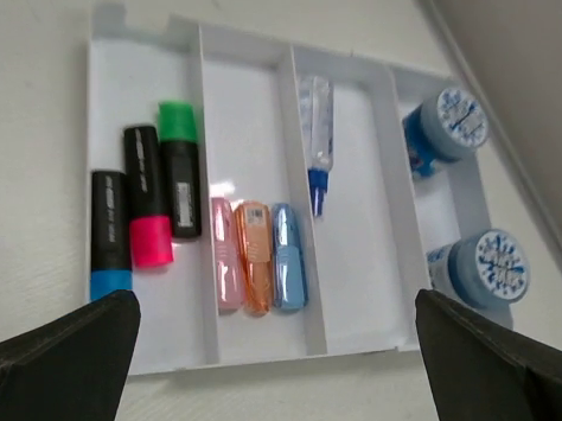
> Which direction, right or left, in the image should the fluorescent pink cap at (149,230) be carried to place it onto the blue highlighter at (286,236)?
right
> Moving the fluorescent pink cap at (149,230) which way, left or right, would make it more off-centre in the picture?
left
